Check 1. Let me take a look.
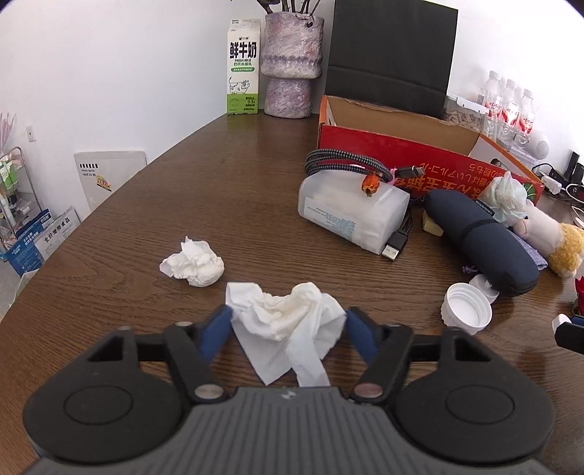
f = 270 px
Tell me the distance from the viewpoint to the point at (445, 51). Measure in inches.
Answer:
14.6 inches.
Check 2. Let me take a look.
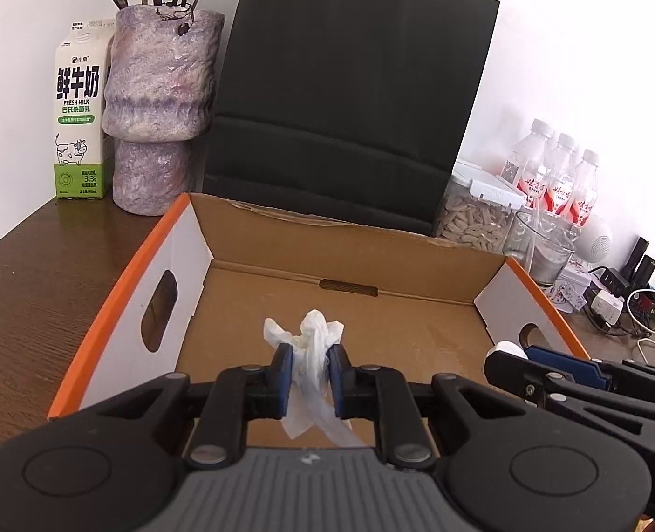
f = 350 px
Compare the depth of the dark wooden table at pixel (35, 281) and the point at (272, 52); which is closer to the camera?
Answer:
The dark wooden table at pixel (35, 281).
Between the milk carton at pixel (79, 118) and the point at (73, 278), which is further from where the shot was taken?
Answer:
The milk carton at pixel (79, 118).
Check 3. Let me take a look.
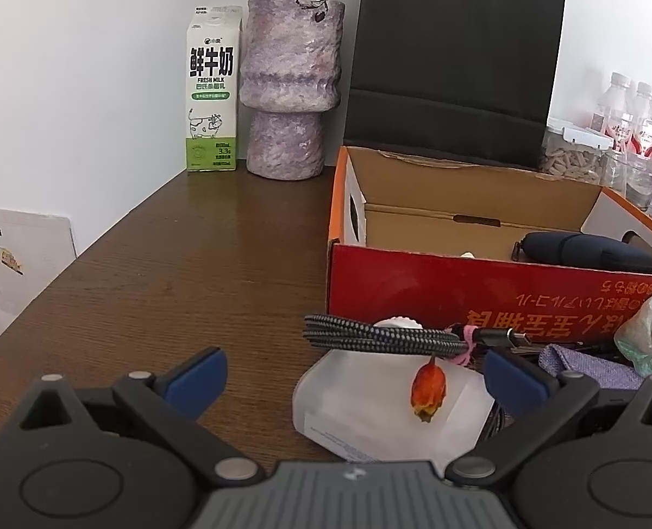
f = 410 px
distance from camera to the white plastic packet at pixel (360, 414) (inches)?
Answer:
6.4 inches.
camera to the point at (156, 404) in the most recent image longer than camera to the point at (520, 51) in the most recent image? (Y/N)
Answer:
N.
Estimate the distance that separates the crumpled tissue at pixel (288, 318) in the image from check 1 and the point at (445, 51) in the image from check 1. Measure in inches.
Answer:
22.4 inches.
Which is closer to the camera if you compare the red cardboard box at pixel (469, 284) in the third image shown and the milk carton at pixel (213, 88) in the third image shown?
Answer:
The red cardboard box.
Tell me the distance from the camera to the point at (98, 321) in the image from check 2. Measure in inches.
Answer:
5.4 inches.
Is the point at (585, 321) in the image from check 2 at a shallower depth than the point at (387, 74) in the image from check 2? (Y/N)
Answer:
N.
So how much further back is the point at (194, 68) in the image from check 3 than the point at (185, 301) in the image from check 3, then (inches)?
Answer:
7.1 inches.
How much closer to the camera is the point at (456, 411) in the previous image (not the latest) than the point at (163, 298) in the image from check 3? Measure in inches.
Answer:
8.3 inches.
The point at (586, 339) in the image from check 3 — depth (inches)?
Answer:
9.7 inches.
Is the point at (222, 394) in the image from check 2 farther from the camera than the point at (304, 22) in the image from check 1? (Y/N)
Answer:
N.
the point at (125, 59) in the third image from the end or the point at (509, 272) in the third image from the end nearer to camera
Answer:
The point at (509, 272) in the third image from the end.
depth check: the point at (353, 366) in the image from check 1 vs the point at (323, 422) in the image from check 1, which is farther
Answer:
The point at (353, 366) in the image from check 1.
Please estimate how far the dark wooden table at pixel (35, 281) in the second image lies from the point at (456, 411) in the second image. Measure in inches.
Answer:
12.9 inches.
